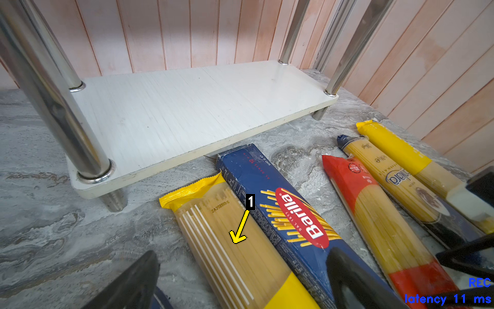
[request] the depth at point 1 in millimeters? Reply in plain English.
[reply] About 193 millimetres from the camera.
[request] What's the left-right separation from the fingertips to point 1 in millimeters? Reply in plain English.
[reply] For point 1: 7 millimetres to the left.
